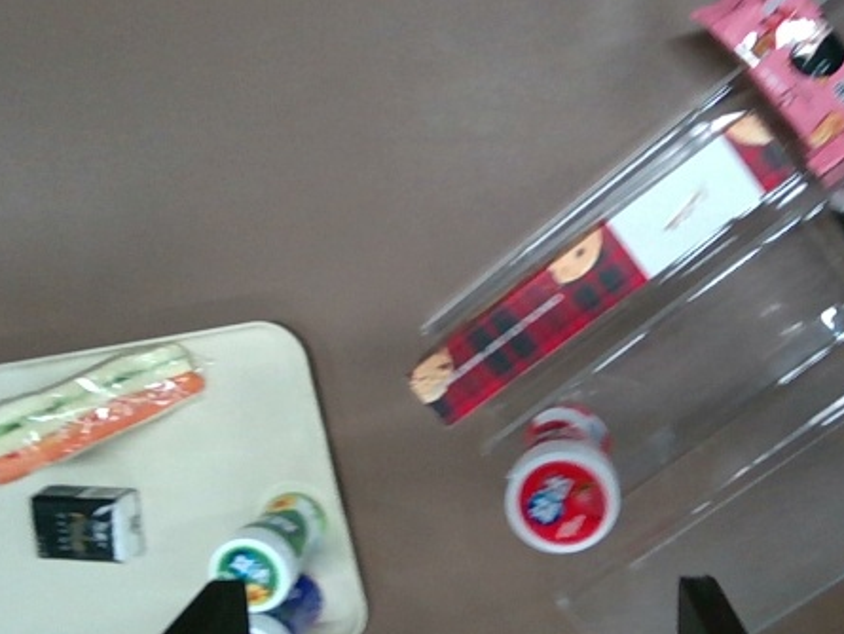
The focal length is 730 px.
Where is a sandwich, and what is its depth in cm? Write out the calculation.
Position in the image: (21, 435)
Endpoints: (64, 381), (91, 444)
Apparent size = √((91 - 64)² + (444 - 381)²) = 69 px
Actual size ≈ 4.7 cm
Depth = focal length · actual size / apparent size = 730 · 4.7 / 69 = 49.7 cm
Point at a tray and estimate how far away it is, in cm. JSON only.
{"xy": [12, 615], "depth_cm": 61.2}
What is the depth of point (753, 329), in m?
0.497
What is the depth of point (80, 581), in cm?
60.0
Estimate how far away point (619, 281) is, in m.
0.396
